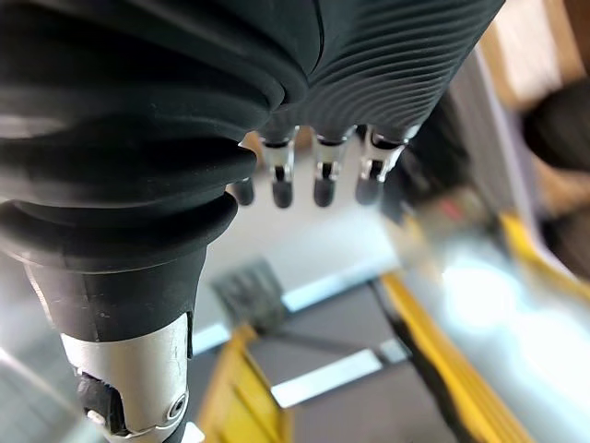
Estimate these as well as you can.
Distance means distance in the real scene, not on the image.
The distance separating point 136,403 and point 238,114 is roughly 9.2cm.
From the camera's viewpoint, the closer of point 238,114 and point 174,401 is point 238,114.
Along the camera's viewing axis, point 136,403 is 8.8cm out.
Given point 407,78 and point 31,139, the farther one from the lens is point 407,78.
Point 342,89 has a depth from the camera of 8.7cm.
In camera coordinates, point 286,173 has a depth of 18.3cm.
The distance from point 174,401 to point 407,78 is 12.8cm.
